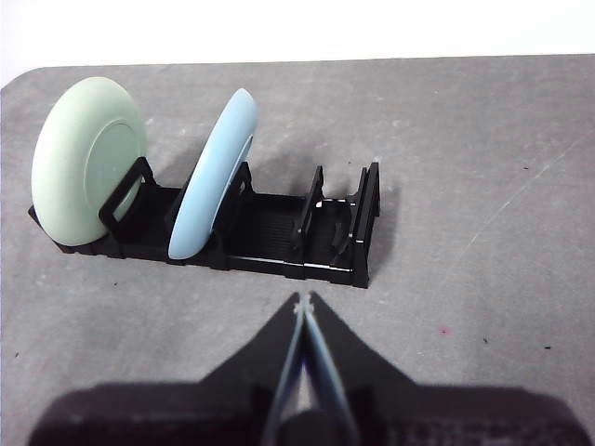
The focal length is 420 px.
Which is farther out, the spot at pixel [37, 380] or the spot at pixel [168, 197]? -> Comparing the spot at pixel [37, 380] with the spot at pixel [168, 197], the object at greater depth is the spot at pixel [168, 197].
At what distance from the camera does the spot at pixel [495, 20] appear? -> From where the picture was taken, the spot at pixel [495, 20] is about 27 in away.
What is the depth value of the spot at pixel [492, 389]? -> The distance between the camera and the spot at pixel [492, 389] comes out to 2 in.
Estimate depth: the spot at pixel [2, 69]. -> The distance between the lens and the spot at pixel [2, 69] is 39 in.
